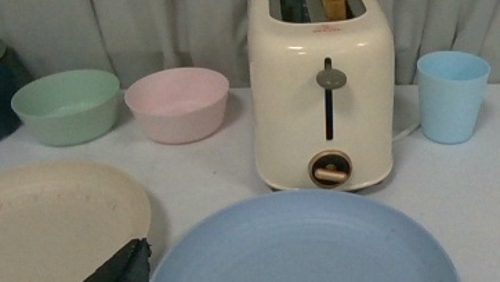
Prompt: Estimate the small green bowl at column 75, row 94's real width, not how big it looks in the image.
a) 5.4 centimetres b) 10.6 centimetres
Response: b

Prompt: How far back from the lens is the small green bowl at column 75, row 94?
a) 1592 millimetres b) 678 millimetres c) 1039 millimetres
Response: b

